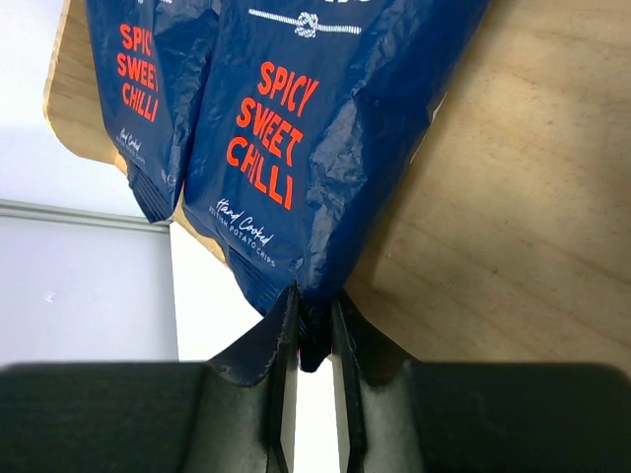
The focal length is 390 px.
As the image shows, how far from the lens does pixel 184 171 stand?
0.671ft

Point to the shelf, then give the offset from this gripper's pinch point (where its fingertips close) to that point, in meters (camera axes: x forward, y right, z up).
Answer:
(523, 227), offset (-0.037, 0.061, 0.023)

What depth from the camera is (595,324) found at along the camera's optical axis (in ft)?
0.33

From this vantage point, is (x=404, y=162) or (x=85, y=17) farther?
(x=85, y=17)

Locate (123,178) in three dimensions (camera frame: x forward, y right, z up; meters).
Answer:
(0.810, -0.413, 0.131)

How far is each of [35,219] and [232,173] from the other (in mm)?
928

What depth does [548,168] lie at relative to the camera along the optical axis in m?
0.11

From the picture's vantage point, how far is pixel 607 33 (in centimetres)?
10.2

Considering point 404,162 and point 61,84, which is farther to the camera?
point 61,84

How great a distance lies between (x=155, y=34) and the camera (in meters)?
0.20

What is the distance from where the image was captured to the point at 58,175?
2.480 feet

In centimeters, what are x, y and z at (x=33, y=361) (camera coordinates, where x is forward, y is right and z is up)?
(79.5, -59.7, -25.1)

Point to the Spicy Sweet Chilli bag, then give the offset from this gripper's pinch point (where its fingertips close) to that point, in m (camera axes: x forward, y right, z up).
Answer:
(296, 148), offset (-0.008, -0.007, 0.053)

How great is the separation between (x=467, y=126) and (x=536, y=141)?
2.2 centimetres

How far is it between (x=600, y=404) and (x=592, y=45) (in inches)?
4.37

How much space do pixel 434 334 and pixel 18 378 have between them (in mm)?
116

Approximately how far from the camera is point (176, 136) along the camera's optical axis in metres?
0.20

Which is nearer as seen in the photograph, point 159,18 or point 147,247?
point 159,18

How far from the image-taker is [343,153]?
0.12m
